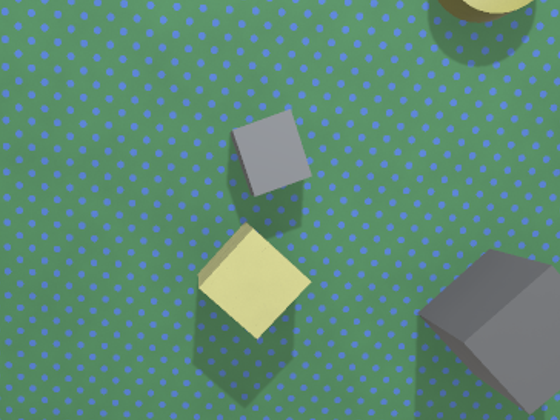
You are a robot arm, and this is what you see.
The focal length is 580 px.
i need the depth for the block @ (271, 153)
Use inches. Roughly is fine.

12

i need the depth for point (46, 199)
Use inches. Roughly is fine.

12

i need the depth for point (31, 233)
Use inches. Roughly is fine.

12

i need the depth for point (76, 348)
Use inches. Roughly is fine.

12

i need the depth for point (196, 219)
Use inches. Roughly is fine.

13

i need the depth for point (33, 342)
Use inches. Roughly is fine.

12

